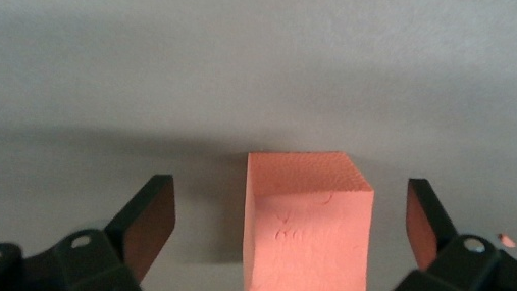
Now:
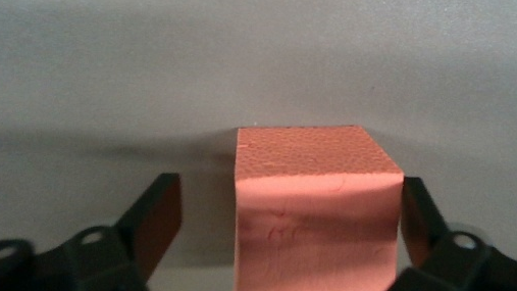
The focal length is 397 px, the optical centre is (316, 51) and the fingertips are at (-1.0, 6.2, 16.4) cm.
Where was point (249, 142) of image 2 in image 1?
[258, 164]
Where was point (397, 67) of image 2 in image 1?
[381, 87]
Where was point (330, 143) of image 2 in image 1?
[321, 166]
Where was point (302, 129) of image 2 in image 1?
[298, 154]
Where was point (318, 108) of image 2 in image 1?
[307, 132]
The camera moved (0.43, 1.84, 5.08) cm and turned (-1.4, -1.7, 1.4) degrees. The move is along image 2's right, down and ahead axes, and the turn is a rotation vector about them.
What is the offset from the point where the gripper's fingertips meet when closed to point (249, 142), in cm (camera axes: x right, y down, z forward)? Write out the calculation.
Same point in image 1: (258, 164)
Lens distortion: small
Corrected for the turn = (258, 164) rotated by (1.4, 1.7, -1.4) degrees = (273, 154)
Parallax in x = 273 - 249 = 24 px
Pixels from centre = 273 - 316 = -43 px
Depth = (focal length * move right - pixels from centre * move ahead) / parallax = (397 * 0.43 - (-43) * 5.08) / 24 = (170.71 - (-218.44)) / 24 = 389.15 / 24 = 16.2 cm
Right of the camera = (x - centre x) * depth / focal length = (249 - 316) * 16.2 / 397 = -2.7 cm
Down from the camera = (y - centre y) * depth / focal length = (142 - 51) * 16.2 / 397 = 3.7 cm
Offset = (right, down, depth) - fingertips = (-2.7, 3.7, 16.2) - (-1.0, 6.2, 16.4) = (-1.7, -2.5, -0.2) cm
Would closing now pinch that exact spot? no
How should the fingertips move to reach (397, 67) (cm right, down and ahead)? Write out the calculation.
Same point in image 1: (381, 87)
Lens distortion: small
Corrected for the turn = (381, 87) rotated by (1.4, 1.7, -1.4) degrees = (394, 76)
Parallax in y = 76 - 67 = 9 px, too small to triangulate
Estimated depth ≈ 18.9 cm
Right of the camera = (x - centre x) * depth / focal length = (397 - 316) * 18.9 / 397 = 3.9 cm
Down from the camera = (y - centre y) * depth / focal length = (67 - 51) * 18.9 / 397 = 0.8 cm
Offset = (right, down, depth) - fingertips = (3.9, 0.8, 18.9) - (-1.0, 6.2, 16.4) = (4.9, -5.4, 2.5) cm
Would closing now pinch that exact spot? no
